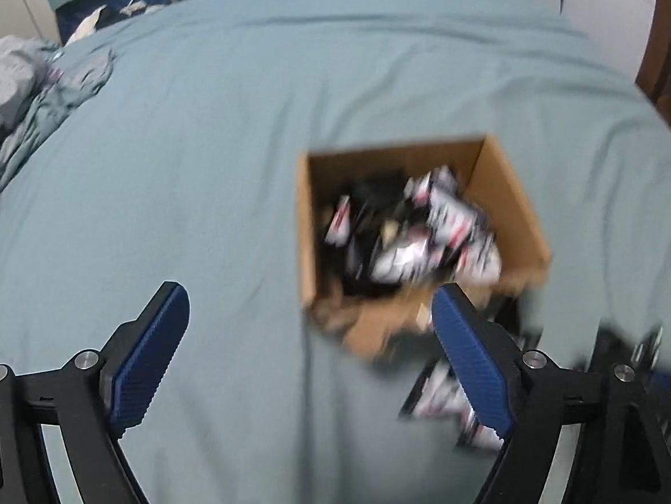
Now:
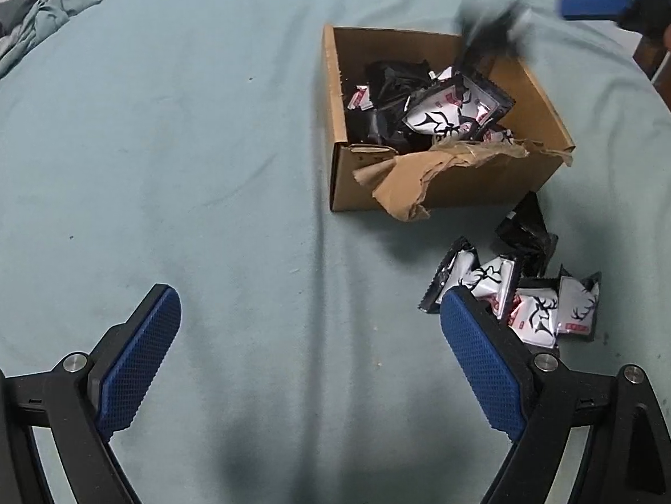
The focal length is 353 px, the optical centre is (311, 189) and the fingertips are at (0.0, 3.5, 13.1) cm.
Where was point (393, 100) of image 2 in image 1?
[369, 229]
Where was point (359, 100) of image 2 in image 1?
[338, 225]
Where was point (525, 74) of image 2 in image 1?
[504, 175]
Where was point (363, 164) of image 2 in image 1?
[331, 319]
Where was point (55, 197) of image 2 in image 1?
[75, 312]
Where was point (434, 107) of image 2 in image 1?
[404, 243]
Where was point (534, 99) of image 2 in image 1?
[512, 206]
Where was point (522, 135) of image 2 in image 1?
[503, 240]
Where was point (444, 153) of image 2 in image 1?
[401, 312]
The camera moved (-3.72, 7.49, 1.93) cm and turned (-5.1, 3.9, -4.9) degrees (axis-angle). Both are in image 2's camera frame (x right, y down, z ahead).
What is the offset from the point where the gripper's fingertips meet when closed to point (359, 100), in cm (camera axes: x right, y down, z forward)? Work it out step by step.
Same point in image 1: (338, 225)
Lens distortion: small
With the camera's turn undone = (338, 225) rotated by (5.1, -3.9, 4.9) degrees = (312, 195)
Parallax in y = 195 − 100 = 95 px
Pixels from centre = 195 − 189 = 6 px
Depth = (focal length × move down − pixels from centre × move ahead) ÷ parallax = (353 × 7.49 − 6 × 1.93) ÷ 95 = (2643.97 − 11.58) ÷ 95 = 2632.39 ÷ 95 = 27.7 cm
Right of the camera ≈ 3.9 cm
Down from the camera ≈ -7.2 cm
Offset = (right, down, depth) − fingertips = (3.9, -7.2, 27.7) − (0.0, 3.5, 13.1) = (3.9, -10.7, 14.6) cm
Between the fingers? no
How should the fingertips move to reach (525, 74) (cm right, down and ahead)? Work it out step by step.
Same point in image 1: (504, 175)
Lens distortion: too large to triangulate
Depth ≈ 24.1 cm
Right of the camera ≈ 17.6 cm
Down from the camera ≈ -9.5 cm
Offset = (right, down, depth) − fingertips = (17.6, -9.5, 24.1) − (0.0, 3.5, 13.1) = (17.6, -13.0, 11.0) cm
Between the fingers? no
